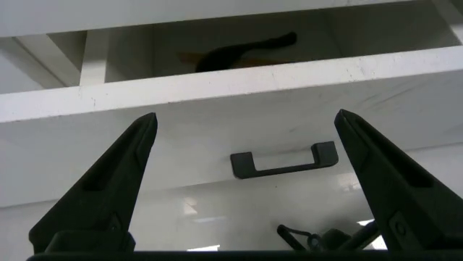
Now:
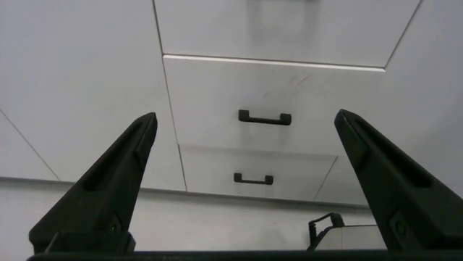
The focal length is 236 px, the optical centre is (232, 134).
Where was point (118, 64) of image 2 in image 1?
out of view
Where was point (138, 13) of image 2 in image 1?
out of view
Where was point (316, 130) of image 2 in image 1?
hidden
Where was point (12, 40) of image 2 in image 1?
out of view
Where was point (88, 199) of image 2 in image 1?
on the gripper
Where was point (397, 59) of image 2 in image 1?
out of view
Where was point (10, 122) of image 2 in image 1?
out of view
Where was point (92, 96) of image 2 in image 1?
out of view
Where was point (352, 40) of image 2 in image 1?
out of view
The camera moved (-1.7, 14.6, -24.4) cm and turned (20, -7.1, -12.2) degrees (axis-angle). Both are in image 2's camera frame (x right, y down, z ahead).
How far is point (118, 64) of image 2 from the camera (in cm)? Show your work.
Same point in image 1: out of view, so can't triangulate
Depth ≈ 39.0 cm
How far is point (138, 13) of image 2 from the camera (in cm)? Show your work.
Same point in image 1: out of view, so can't triangulate
Depth ≈ 33.3 cm
